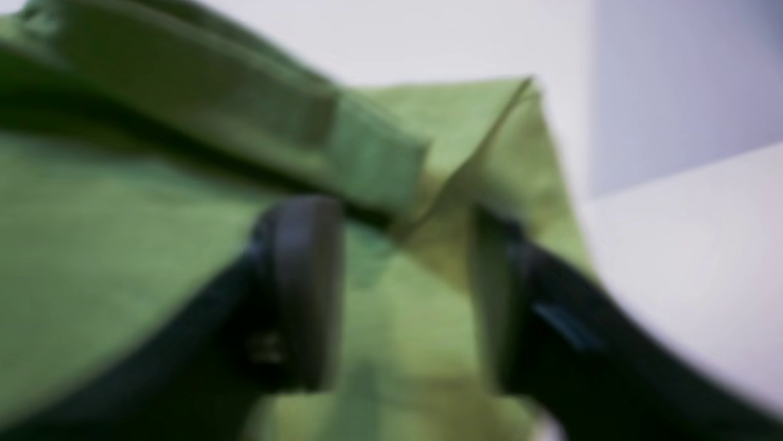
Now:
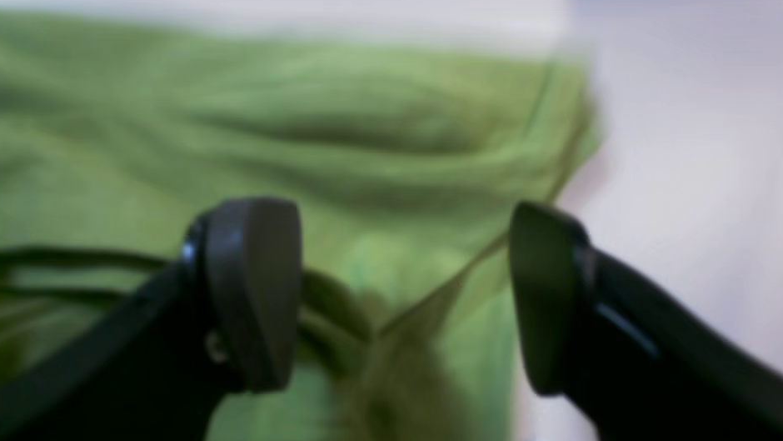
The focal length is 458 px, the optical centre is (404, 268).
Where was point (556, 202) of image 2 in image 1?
hidden
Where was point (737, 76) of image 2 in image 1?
[746, 254]
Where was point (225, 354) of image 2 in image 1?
on the gripper
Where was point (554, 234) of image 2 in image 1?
on the gripper
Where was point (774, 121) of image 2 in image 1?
out of view
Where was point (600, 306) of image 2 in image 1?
on the gripper
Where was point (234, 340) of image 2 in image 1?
on the gripper
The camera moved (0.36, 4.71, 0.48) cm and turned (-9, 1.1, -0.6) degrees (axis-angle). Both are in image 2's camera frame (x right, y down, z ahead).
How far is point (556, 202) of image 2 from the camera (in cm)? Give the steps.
In image 1: hidden, so can't triangulate
Estimated depth ≈ 16.0 cm
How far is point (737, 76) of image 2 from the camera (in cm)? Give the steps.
In image 1: (746, 254)
Lens distortion: small
Corrected for the turn = (746, 254) rotated by (9, -1.1, 0.6) degrees = (739, 185)
Parallax in y = 185 − 76 = 109 px
Pixels from centre = 185 − 268 = -83 px
Depth = (focal length × move down − pixels from centre × move ahead) / parallax = (458 × 4.71 − (-83) × 0.48) / 109 = (2157.18 − (-39.84)) / 109 = 2197.02 / 109 = 20.2 cm
